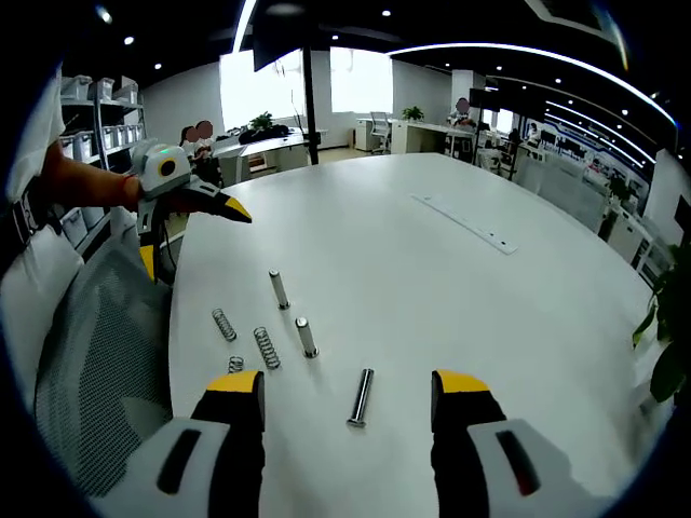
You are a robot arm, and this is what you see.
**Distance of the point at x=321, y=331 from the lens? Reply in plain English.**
25.6 cm, roughly.

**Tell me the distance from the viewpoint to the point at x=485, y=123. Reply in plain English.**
270.5 cm or so.

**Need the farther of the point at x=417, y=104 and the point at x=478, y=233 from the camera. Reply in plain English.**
The farther one is the point at x=417, y=104.

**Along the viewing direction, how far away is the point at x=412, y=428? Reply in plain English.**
That's 16.5 cm.

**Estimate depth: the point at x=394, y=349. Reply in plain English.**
I'd estimate 23.5 cm.

